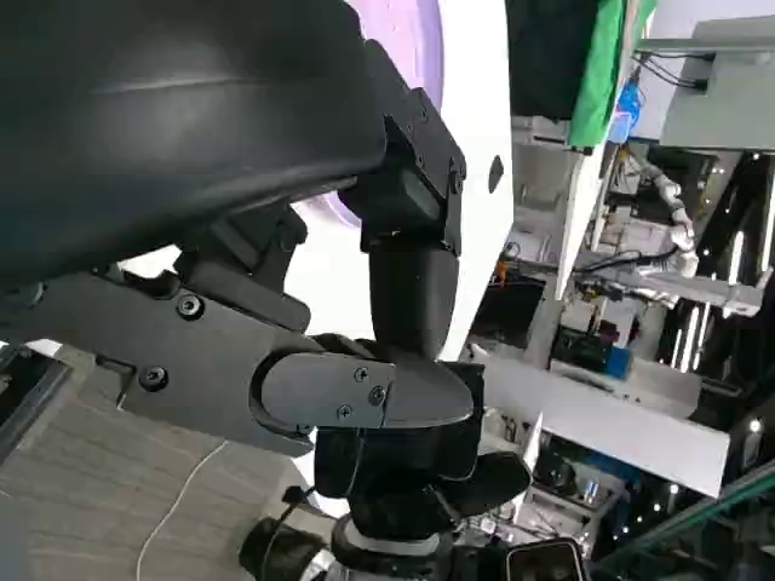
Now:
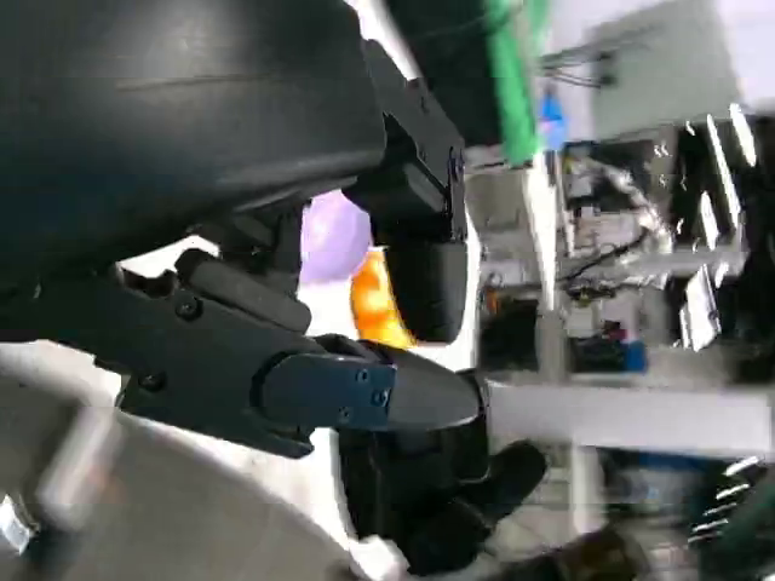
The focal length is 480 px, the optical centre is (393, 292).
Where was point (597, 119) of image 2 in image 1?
[672, 121]
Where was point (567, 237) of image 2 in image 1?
[595, 230]
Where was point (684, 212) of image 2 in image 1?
[715, 241]
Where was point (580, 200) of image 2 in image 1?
[621, 197]
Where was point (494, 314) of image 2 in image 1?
[501, 284]
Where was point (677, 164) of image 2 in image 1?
[728, 188]
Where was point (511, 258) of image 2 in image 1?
[534, 234]
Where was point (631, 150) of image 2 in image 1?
[691, 162]
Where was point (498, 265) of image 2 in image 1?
[519, 237]
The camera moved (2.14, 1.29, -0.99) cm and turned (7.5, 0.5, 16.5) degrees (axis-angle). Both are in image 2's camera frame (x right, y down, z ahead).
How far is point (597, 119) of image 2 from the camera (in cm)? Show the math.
Same point in image 1: (672, 121)
Lens distortion: small
Without the rotation = (672, 121) rotated by (-7.5, -0.5, -16.5) degrees = (606, 122)
Shift in x = 606 - 597 = 9 px, too small to triangulate
Depth by eye ≈ 134.5 cm
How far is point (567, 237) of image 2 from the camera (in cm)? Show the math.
Same point in image 1: (595, 230)
Lens distortion: small
Without the rotation = (595, 230) rotated by (-7.5, -0.5, -16.5) degrees = (571, 239)
Shift in x = 571 - 567 = 4 px, too small to triangulate
Depth by eye ≈ 307.1 cm
